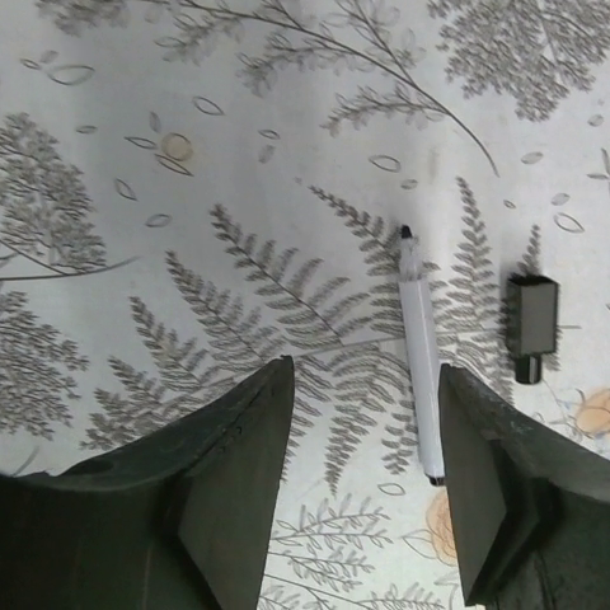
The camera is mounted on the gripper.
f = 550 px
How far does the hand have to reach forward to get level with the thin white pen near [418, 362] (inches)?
Roughly 0.7 in.
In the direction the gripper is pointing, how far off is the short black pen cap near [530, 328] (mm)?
Looks like 25 mm.
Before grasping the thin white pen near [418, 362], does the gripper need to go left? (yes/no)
no
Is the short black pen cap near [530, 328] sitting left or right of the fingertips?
Going by the photo, right.
